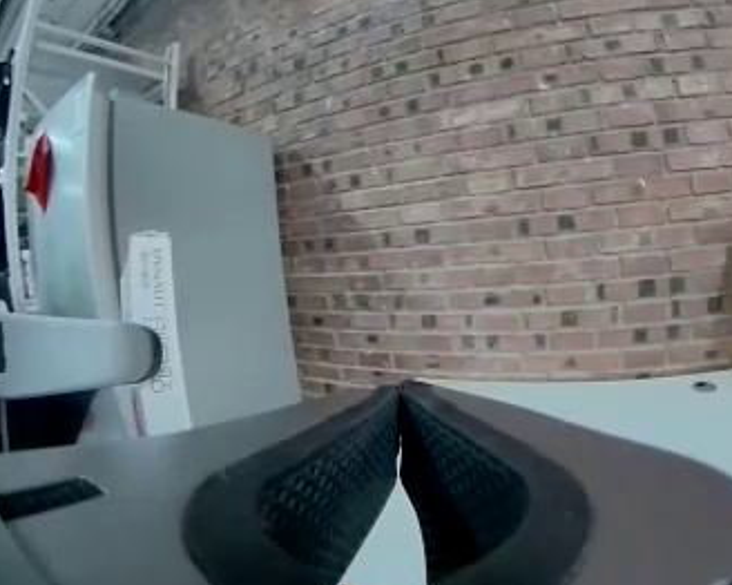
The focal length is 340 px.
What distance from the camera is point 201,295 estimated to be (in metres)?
0.75

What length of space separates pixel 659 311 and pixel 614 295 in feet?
0.40

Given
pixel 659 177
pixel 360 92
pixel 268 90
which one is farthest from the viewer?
pixel 268 90

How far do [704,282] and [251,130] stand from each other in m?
1.24

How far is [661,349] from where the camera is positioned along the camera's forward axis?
2.137ft

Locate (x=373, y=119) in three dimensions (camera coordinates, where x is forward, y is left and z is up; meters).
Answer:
(0.832, -0.014, 0.467)

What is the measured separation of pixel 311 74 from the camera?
88.5 cm

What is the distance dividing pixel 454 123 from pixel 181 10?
1418 mm

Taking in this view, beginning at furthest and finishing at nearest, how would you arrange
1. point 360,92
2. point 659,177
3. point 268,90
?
point 268,90, point 360,92, point 659,177

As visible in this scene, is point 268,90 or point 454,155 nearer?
point 454,155

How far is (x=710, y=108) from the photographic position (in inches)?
17.78

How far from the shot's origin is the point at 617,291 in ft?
2.20

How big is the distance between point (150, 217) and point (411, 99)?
0.68m

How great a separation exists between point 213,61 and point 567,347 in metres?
1.54

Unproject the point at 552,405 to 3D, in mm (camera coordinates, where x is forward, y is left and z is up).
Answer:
(704, -410, -273)

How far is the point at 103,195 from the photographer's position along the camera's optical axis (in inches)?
20.57

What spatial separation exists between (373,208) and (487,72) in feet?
1.54

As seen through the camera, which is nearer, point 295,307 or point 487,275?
point 487,275

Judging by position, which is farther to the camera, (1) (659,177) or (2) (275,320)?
(2) (275,320)

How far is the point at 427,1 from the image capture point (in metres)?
0.67

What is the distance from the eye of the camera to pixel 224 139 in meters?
0.77

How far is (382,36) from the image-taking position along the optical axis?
0.76 meters

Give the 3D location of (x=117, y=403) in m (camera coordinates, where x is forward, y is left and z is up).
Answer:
(0.578, 0.465, -0.226)
